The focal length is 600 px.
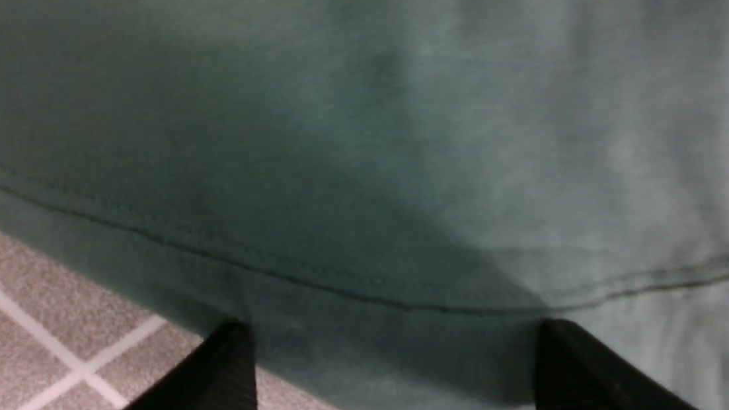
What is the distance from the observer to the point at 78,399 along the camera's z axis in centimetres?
12.7

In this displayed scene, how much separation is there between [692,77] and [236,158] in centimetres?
9.9

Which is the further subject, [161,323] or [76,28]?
[161,323]

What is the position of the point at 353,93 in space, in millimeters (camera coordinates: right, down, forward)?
(-2, -21, 115)

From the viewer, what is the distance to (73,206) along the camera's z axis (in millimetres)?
109

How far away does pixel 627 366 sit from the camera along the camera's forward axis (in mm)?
94

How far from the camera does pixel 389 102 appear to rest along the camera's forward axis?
117 millimetres

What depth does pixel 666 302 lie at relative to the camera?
5.83 inches

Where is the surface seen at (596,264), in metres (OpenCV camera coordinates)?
(0.054, 0.014, 0.139)

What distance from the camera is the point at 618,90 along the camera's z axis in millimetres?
127

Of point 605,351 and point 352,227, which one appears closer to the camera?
point 605,351

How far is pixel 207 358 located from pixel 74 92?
0.165 feet

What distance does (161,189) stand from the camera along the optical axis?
0.370ft

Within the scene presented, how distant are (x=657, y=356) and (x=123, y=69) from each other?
0.141m

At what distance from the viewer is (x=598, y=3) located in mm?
120

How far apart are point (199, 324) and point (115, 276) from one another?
1.9 centimetres

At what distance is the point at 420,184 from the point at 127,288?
0.061 m

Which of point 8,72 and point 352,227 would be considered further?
point 352,227

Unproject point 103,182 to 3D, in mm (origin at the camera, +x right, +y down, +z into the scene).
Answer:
(-47, -4, 110)

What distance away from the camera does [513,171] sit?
0.127 m

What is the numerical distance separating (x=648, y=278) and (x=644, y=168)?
29 mm
